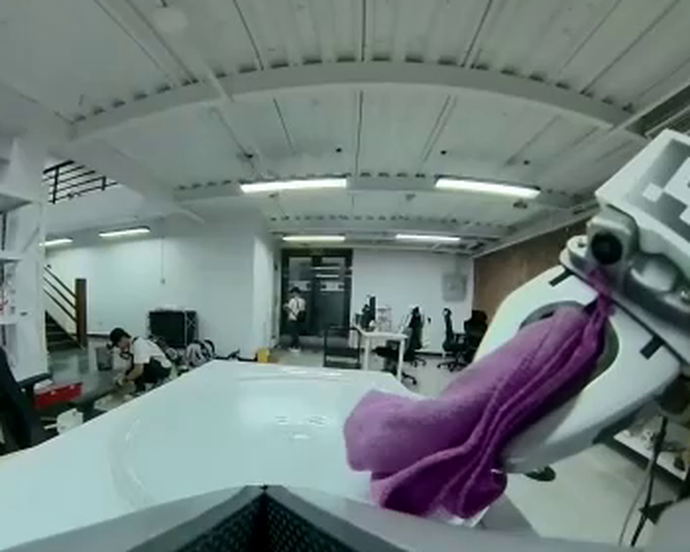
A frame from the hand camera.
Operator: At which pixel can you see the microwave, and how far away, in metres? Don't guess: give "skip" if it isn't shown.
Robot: skip
Operator: Locate the cloth with one point. Don't guess: give "skip" if it isn't shown.
Robot: (464,421)
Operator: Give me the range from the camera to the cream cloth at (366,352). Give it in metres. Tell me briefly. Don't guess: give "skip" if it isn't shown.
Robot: skip
Operator: In this image, which is closer: the spot at pixel (327,297) or the spot at pixel (372,83)? Tell me briefly.
Robot: I'd say the spot at pixel (372,83).
